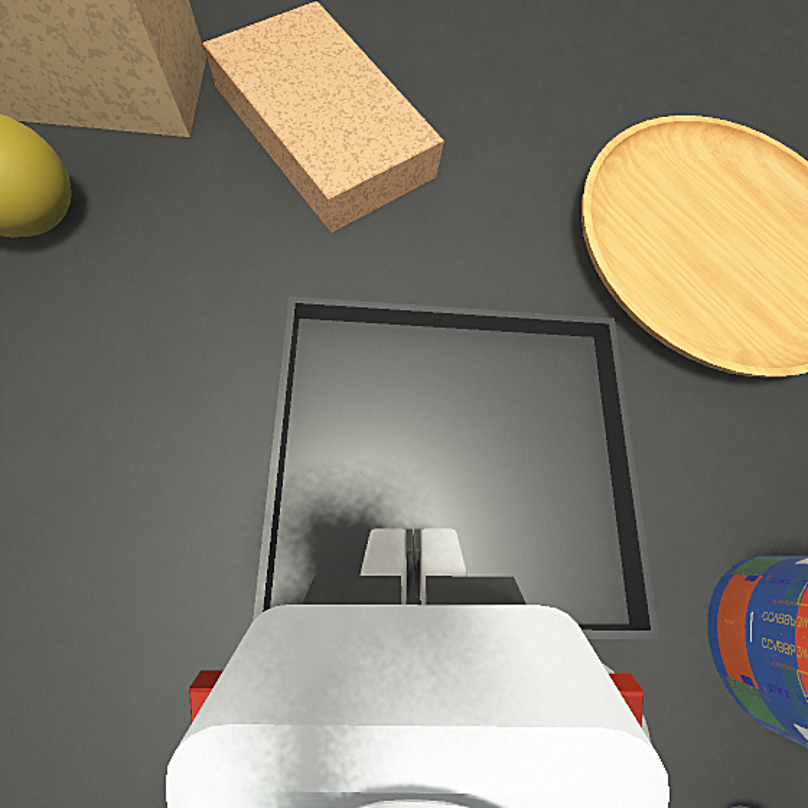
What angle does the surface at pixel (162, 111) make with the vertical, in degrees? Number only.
0
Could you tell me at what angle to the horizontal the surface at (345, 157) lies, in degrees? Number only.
0
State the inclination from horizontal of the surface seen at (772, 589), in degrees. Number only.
89
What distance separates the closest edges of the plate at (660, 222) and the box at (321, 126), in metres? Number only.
0.09
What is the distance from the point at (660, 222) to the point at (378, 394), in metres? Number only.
0.22
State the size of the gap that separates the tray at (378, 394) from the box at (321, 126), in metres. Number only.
0.06
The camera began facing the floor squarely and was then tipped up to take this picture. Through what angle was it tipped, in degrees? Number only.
18
